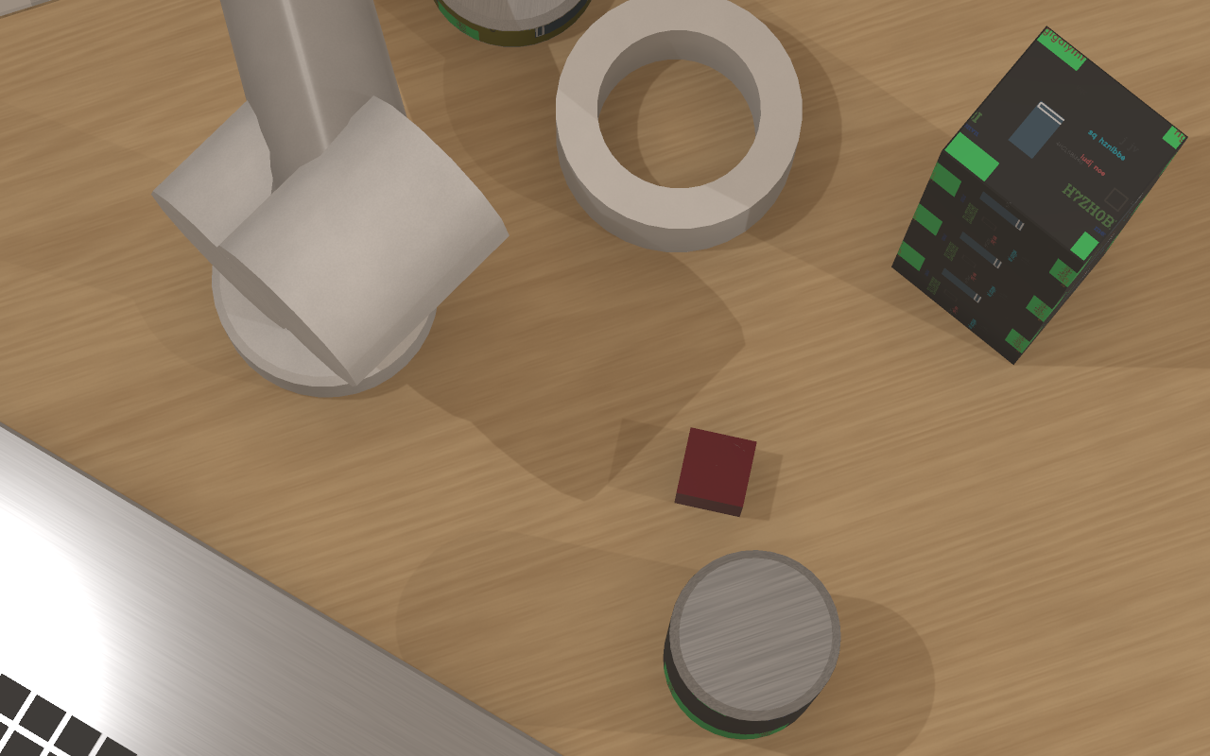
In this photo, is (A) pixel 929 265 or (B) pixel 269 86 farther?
(A) pixel 929 265

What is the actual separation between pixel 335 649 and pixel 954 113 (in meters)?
0.39

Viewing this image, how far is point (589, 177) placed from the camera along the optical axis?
149.6cm

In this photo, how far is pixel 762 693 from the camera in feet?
4.56

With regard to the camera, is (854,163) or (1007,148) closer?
(1007,148)

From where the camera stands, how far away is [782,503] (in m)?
1.52

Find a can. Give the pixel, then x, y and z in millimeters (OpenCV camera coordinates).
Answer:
[751, 644], at (63, 114, 1394)

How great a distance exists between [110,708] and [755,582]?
0.31 metres

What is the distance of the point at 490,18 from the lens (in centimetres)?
152.3

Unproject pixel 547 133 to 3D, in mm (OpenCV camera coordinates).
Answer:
(-27, -117, 1549)

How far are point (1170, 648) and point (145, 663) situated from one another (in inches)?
18.66

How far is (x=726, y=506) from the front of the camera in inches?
58.71

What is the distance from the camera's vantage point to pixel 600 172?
149.6cm

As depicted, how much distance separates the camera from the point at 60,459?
4.941ft

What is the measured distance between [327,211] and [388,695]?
1.010 feet

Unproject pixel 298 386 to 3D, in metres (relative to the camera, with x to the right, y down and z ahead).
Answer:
(-0.142, 0.004, 1.499)

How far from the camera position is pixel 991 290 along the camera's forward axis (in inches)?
57.03
